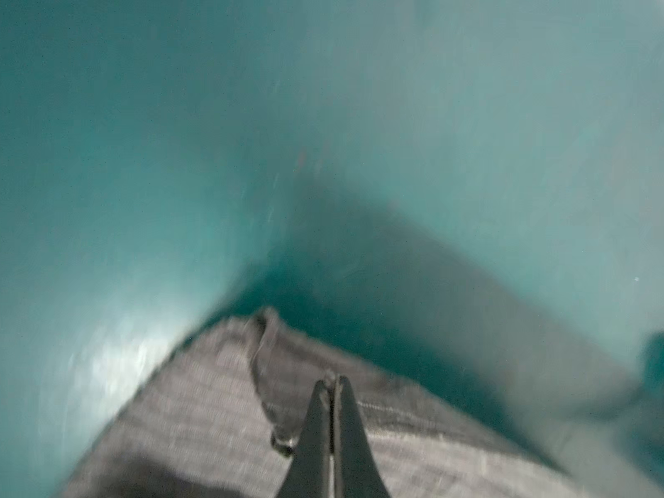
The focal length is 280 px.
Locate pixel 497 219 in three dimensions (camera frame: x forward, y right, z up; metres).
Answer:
(0.195, 0.116, 0.019)

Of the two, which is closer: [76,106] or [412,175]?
[76,106]

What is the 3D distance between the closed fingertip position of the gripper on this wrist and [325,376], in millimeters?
70

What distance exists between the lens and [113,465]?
0.147 meters

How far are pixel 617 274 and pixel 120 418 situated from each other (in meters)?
0.370

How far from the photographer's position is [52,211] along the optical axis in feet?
0.417

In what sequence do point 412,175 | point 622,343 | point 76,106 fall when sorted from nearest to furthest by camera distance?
point 76,106
point 412,175
point 622,343

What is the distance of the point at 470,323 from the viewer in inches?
7.92

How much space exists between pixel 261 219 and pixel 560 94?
8.76 inches

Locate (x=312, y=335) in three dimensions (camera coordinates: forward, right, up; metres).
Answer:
(0.170, -0.012, -0.049)

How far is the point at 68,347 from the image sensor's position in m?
0.137

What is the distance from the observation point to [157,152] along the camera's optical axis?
0.442 feet

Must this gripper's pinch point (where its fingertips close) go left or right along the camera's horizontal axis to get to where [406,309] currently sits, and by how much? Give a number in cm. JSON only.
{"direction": "right", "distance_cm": 5.1}

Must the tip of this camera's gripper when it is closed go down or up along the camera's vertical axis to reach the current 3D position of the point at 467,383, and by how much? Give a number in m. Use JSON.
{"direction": "down", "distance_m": 0.044}

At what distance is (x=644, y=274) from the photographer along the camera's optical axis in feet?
0.811

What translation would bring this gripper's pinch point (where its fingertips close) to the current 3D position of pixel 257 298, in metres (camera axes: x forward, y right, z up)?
(0.063, -0.040, 0.023)

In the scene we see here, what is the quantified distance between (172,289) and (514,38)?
0.253 m

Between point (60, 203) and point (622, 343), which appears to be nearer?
point (60, 203)

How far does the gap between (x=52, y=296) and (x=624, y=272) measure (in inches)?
15.68

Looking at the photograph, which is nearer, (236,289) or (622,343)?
(236,289)

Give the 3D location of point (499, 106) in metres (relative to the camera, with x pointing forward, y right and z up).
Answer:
(0.183, 0.111, 0.088)

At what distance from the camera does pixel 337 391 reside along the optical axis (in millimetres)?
89

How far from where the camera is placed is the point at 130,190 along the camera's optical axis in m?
0.134

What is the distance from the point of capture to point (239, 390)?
0.158 m

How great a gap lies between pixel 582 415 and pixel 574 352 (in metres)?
0.060

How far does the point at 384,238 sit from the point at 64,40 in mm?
178

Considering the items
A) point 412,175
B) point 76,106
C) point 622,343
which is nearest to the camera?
point 76,106
